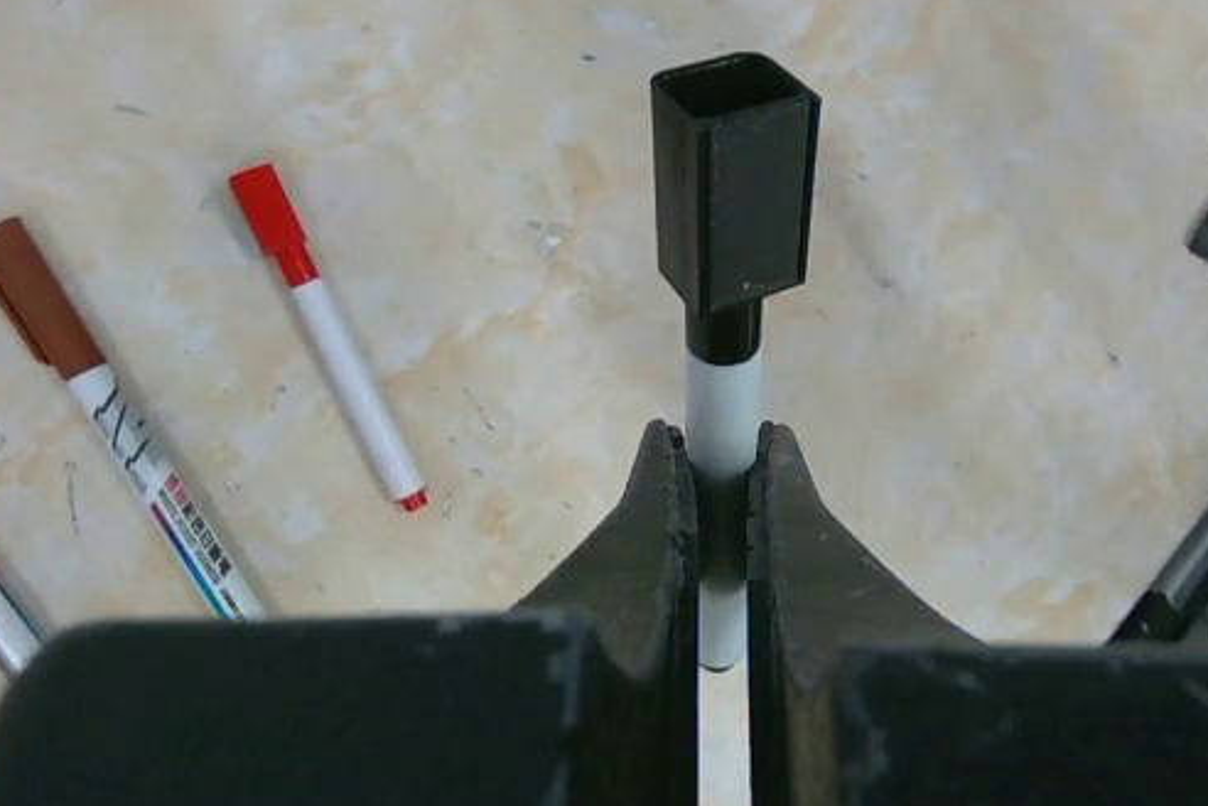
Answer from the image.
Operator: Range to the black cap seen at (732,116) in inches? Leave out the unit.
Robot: 3
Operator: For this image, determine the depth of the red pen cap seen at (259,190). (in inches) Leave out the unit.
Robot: 10
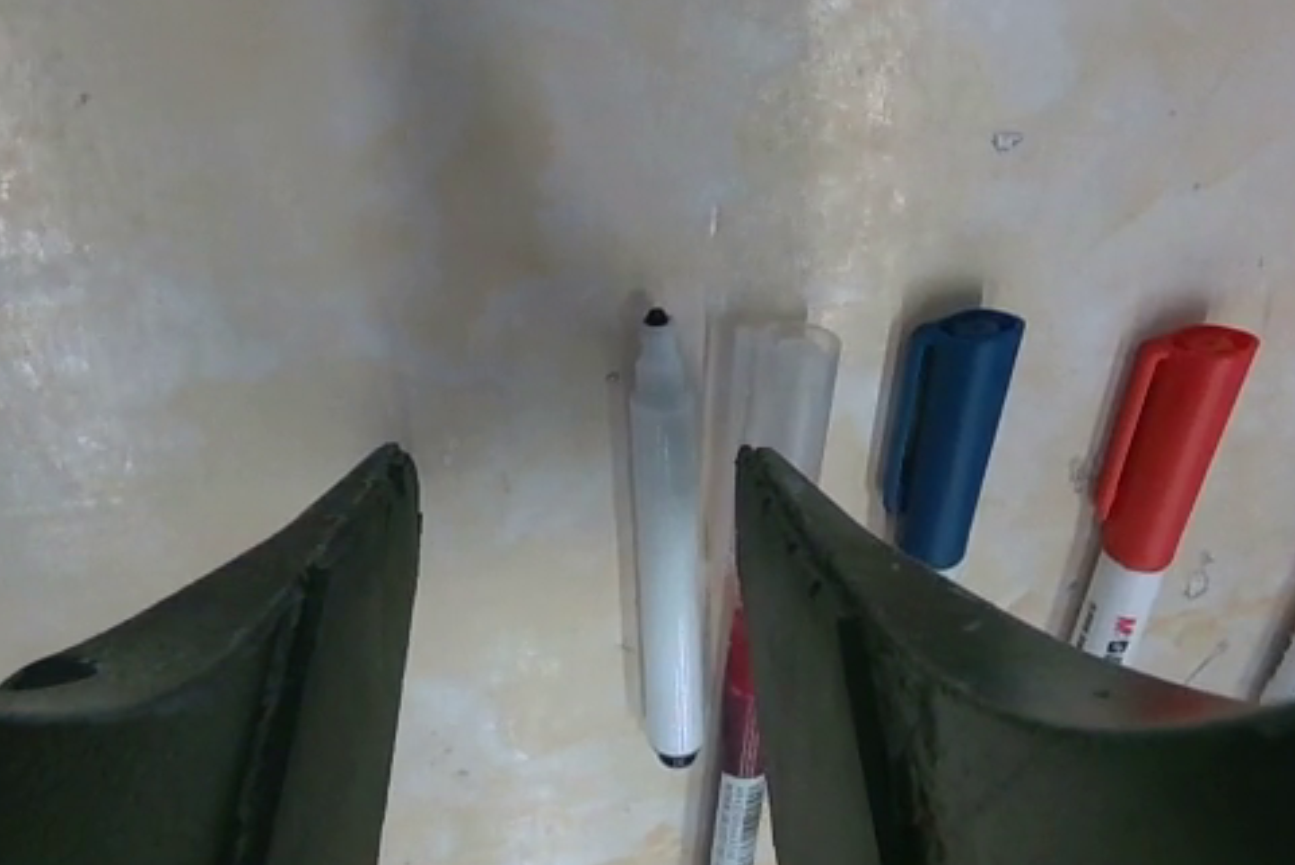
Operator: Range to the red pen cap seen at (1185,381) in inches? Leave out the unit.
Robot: 6
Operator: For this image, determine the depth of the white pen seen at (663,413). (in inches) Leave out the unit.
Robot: 6
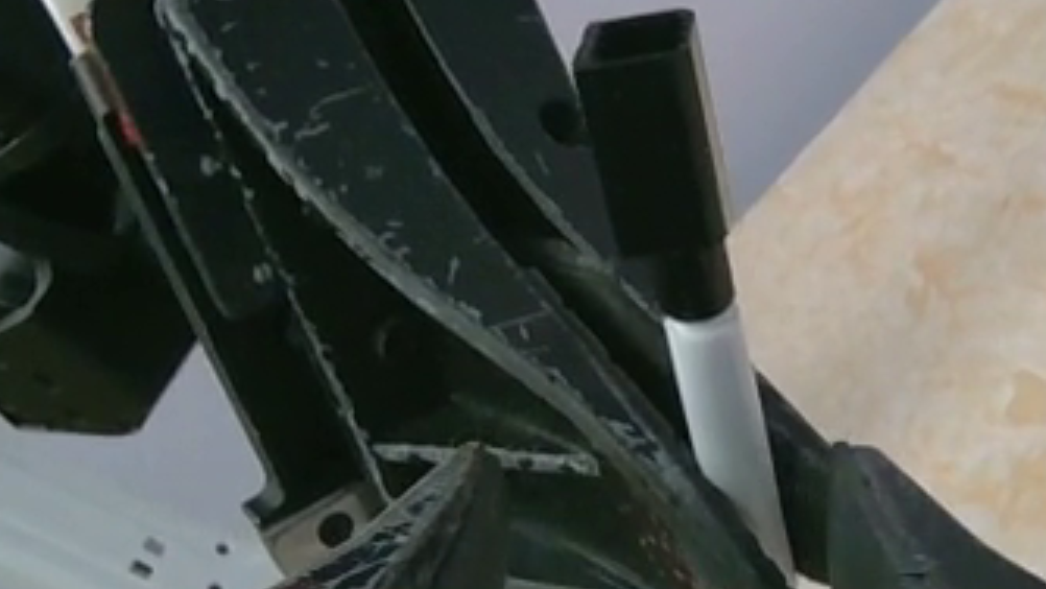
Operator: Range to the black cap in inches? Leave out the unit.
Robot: 5
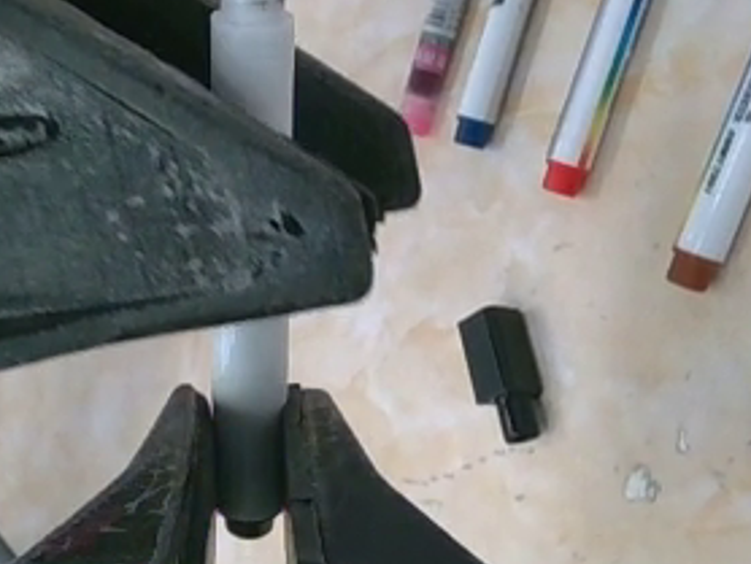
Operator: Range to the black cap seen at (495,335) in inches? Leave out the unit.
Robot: 10
